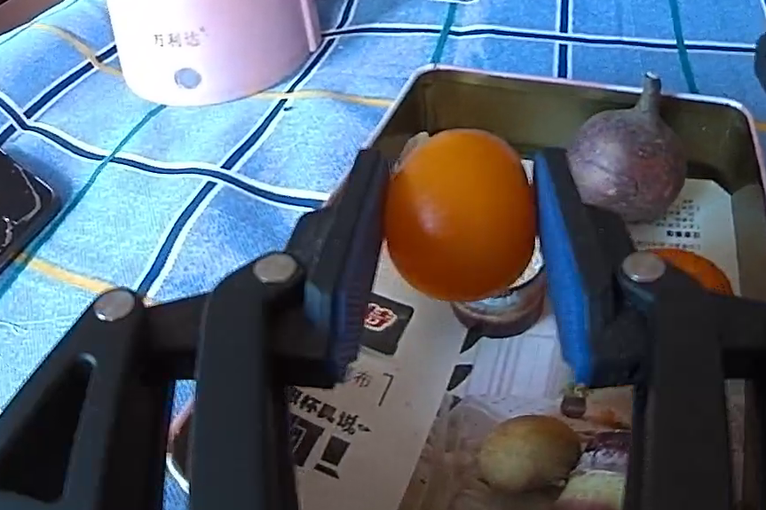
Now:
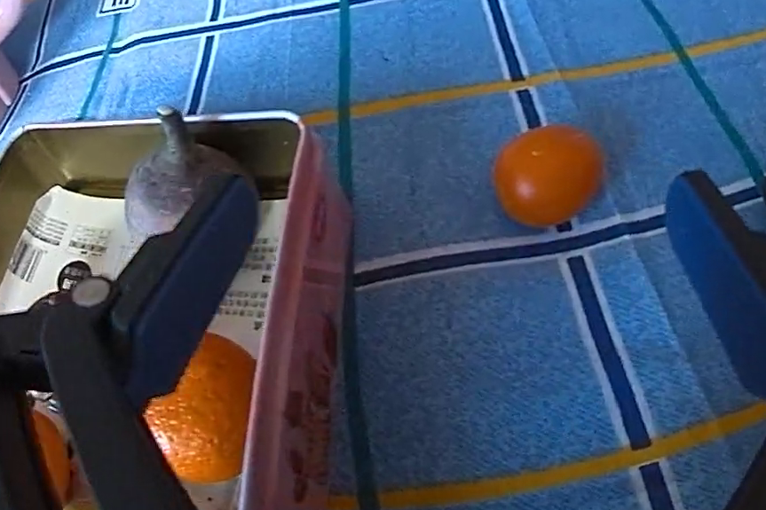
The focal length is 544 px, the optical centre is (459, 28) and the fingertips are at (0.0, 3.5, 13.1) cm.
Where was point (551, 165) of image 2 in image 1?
out of view
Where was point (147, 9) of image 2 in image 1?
[490, 6]
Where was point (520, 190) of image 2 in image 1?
out of view
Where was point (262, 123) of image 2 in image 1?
[704, 107]
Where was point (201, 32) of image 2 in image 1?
[553, 39]
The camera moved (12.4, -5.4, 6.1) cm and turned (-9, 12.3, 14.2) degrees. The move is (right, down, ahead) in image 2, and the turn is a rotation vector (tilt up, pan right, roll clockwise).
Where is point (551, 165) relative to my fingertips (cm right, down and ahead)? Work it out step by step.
Match in image 1: out of view, so can't triangulate
Depth: about 16.6 cm
Right of the camera: about 2.9 cm
Down from the camera: about 4.3 cm
From the fingertips = (right, down, depth) - fingertips = (2.9, 4.3, 16.6) - (0.0, 3.5, 13.1) = (2.9, 0.8, 3.5) cm
Is that point where the fingertips would close? no
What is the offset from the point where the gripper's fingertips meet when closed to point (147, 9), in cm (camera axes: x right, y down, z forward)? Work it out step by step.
Match in image 1: (490, 6)
Lens distortion: too large to triangulate
Depth: about 29.5 cm
Right of the camera: about -19.2 cm
Down from the camera: about -1.2 cm
From the fingertips = (right, down, depth) - fingertips = (-19.2, -1.2, 29.5) - (0.0, 3.5, 13.1) = (-19.2, -4.7, 16.4) cm
Is that point where the fingertips would close? no
